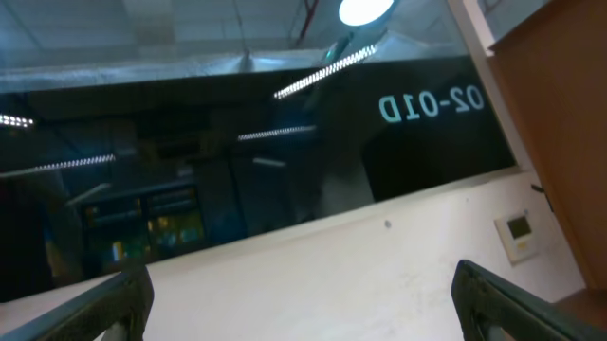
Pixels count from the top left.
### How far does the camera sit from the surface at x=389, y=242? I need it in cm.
76.6

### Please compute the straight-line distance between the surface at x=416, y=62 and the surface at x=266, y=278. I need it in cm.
83.1

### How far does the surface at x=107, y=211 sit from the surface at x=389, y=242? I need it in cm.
63.9

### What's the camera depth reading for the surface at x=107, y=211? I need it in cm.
63.2

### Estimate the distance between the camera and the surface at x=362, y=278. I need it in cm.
72.2

